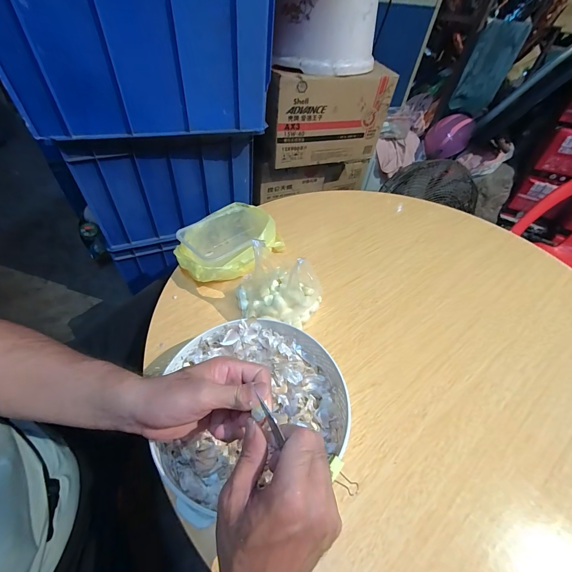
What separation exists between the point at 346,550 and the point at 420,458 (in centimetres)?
14.0

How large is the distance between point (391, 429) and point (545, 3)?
2077mm

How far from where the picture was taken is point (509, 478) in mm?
362

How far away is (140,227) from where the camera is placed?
866 mm

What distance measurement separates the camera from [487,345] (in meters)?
0.500

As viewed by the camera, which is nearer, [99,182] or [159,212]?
[99,182]

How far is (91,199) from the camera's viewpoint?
75.2 centimetres

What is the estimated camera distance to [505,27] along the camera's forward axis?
4.168 ft

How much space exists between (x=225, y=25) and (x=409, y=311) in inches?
27.53

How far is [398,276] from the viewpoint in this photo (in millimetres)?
604

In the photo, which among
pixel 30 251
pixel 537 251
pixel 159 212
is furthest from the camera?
pixel 30 251

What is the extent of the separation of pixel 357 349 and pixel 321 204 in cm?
46.8

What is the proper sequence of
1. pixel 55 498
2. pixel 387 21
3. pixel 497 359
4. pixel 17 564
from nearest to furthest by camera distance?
pixel 17 564, pixel 55 498, pixel 497 359, pixel 387 21

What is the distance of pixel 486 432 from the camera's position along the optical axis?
0.396 m

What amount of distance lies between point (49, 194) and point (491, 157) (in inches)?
91.07

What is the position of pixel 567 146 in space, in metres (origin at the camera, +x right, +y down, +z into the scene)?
(1.199, -0.596, 1.247)

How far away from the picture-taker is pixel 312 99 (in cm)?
81.2

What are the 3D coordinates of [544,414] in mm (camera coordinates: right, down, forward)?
(375, 188, 424)

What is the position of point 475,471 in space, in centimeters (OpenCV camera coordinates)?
(23.8, 23.5, 36.6)

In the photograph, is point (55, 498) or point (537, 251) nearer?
point (55, 498)

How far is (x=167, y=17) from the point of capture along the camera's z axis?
0.578m

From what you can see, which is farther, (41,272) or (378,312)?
(41,272)

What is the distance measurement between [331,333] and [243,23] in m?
0.667
